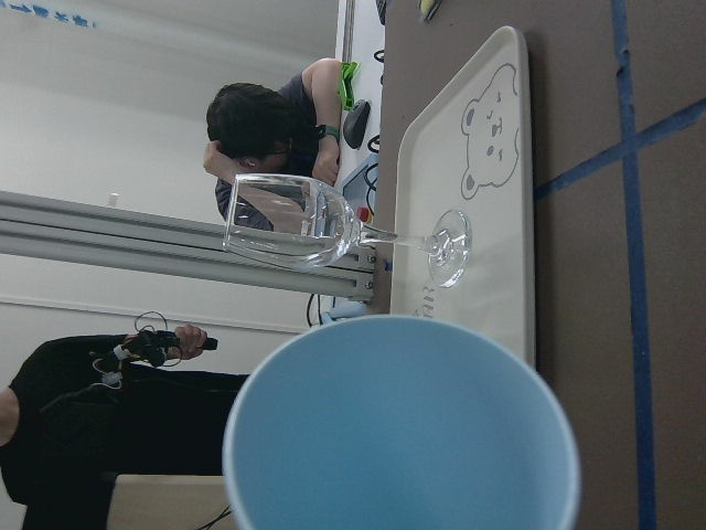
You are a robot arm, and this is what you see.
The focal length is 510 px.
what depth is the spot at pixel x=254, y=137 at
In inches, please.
49.7 inches

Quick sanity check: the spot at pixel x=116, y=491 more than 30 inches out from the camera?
yes

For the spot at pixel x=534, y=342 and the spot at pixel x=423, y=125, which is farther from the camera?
the spot at pixel x=423, y=125

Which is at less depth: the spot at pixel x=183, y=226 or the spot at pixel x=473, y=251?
the spot at pixel x=473, y=251

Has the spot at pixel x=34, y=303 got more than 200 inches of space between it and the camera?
no

